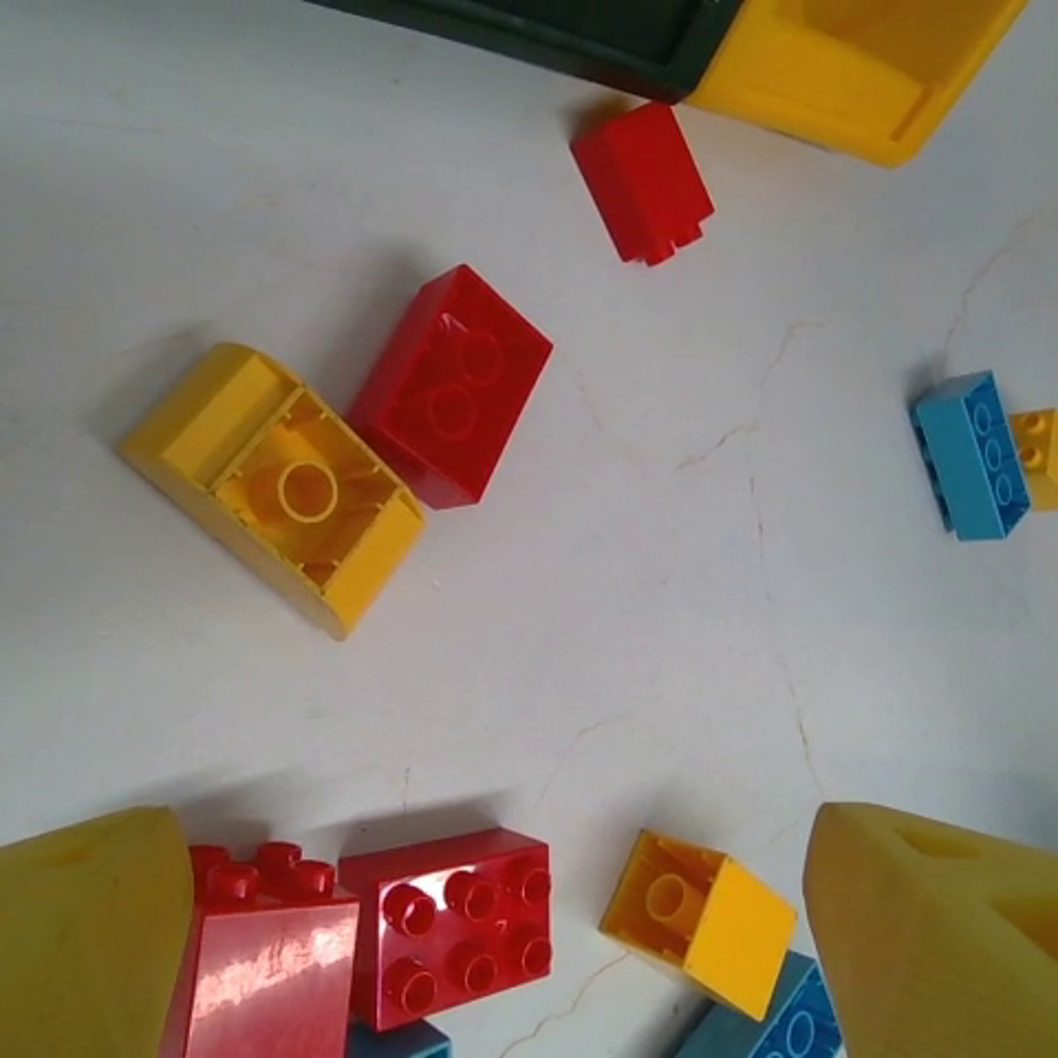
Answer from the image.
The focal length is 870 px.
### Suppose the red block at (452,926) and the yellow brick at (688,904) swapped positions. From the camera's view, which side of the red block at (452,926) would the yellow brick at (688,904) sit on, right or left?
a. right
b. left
b

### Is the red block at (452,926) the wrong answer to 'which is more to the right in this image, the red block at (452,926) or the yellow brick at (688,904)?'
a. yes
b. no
a

